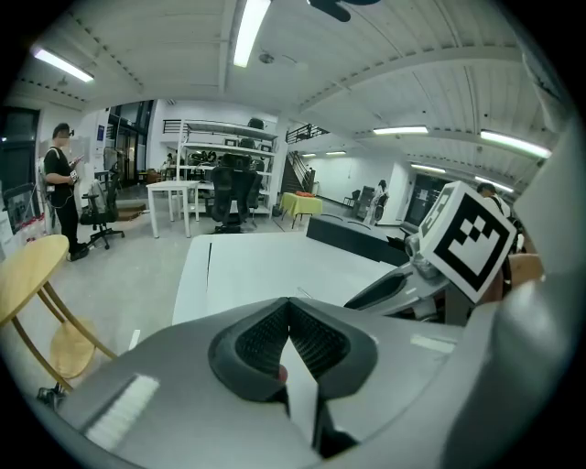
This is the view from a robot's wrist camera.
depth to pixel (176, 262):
1288mm
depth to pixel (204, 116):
5151mm
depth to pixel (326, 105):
2511mm
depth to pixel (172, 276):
1108mm
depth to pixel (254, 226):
2579mm
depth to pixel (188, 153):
2347mm
